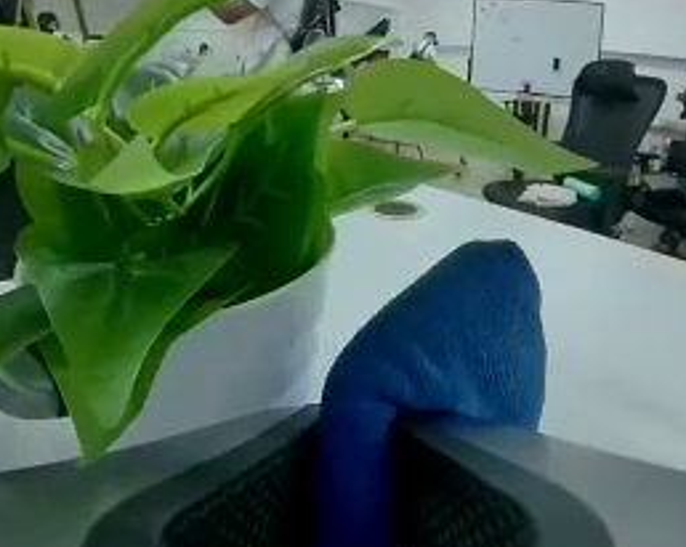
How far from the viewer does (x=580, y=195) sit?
5.225ft

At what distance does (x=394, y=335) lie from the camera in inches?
3.82

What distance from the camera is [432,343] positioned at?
0.096 m

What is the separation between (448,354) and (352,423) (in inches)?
1.09

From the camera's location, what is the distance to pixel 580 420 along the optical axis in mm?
198

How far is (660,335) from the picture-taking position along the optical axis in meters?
0.249

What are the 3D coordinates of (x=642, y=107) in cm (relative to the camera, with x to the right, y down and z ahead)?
(124.5, -65.3, 132.9)

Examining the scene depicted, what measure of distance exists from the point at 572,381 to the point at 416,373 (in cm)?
18.6

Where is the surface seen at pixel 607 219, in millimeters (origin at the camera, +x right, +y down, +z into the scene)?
(1080, -194, 1450)

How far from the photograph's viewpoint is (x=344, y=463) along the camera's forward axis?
0.305ft

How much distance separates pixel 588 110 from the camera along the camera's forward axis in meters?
1.574

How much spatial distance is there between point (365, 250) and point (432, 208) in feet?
0.521

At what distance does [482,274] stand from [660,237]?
226.5cm

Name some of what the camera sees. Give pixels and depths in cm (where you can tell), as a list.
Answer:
- blue cloth (378, 455): 9.3 cm
- pot (229, 338)

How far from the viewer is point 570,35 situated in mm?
2818
